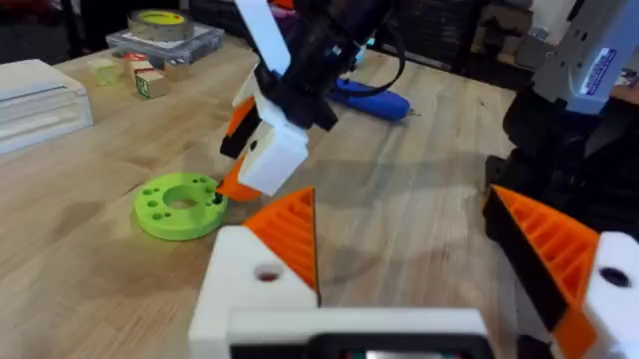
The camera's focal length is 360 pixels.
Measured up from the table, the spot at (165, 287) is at 0 mm.
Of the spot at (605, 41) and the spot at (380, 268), the spot at (380, 268) is lower.
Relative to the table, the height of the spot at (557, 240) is 218 mm.
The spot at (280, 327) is 203 mm above the table.
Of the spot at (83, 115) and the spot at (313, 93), the spot at (83, 115) is lower.
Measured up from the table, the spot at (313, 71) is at 172 mm.
